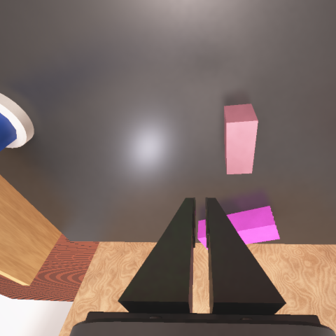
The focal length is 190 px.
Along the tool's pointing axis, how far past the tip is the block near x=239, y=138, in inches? 5 in
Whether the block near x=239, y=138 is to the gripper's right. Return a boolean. True
